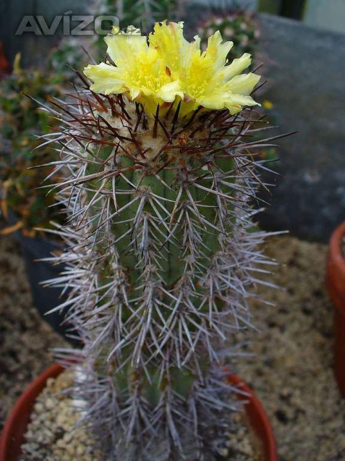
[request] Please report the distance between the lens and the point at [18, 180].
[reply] Roughly 38.0 centimeters from the viewpoint.
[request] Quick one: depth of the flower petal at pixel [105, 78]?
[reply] The camera is 21.7 centimeters from the flower petal at pixel [105, 78].
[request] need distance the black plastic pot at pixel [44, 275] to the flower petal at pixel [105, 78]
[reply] Somewhere around 20.0 centimeters.
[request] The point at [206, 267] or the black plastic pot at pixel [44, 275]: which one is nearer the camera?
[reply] The point at [206, 267], I think.
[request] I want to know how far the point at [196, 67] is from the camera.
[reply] Roughly 22.1 centimeters.
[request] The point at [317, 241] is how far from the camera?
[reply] Close to 53.9 centimeters.
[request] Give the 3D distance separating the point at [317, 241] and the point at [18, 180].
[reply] About 24.4 centimeters, straight-line.
